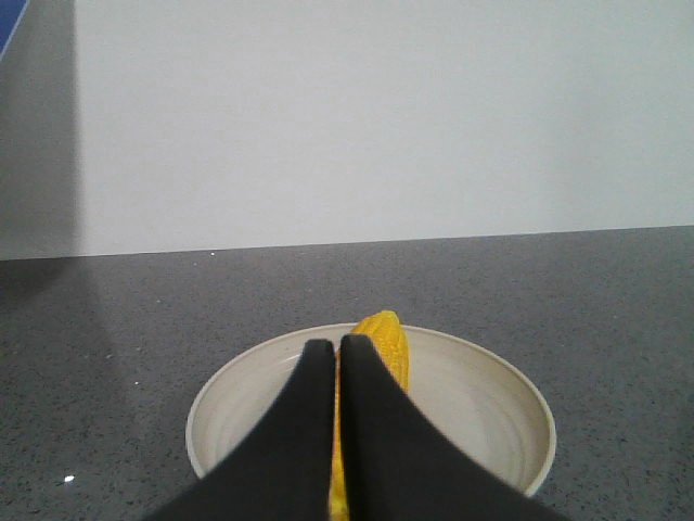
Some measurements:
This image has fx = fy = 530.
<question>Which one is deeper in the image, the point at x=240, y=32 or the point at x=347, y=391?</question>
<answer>The point at x=240, y=32.</answer>
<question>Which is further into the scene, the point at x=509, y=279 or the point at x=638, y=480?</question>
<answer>The point at x=509, y=279.</answer>
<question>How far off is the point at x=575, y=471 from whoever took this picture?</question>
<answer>11.0 in.</answer>
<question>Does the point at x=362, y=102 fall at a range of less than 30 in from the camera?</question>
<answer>Yep.</answer>
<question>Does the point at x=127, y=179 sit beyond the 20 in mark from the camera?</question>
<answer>Yep.</answer>
